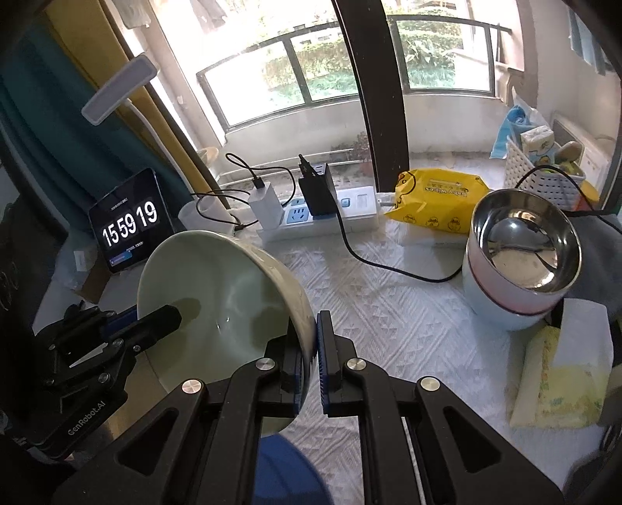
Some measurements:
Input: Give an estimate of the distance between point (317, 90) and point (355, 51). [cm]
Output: It's about 153.4 cm.
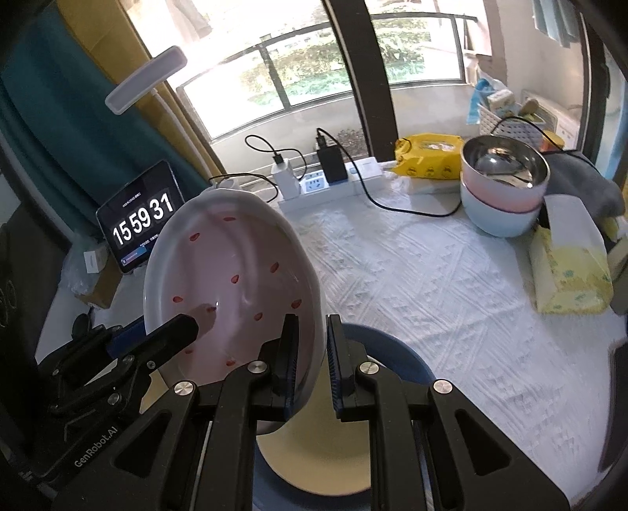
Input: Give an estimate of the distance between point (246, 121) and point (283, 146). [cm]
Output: It's about 41.6 cm.
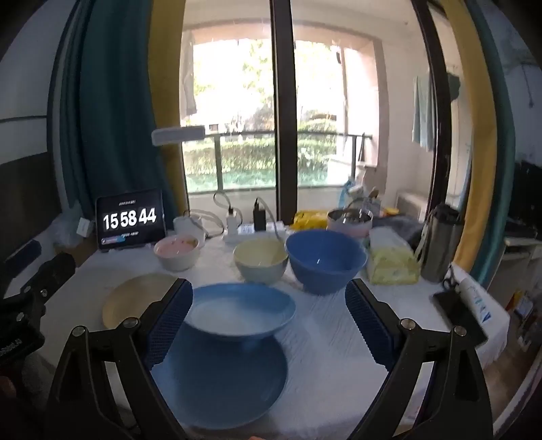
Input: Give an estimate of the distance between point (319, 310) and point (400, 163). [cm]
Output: It's about 243.5 cm.
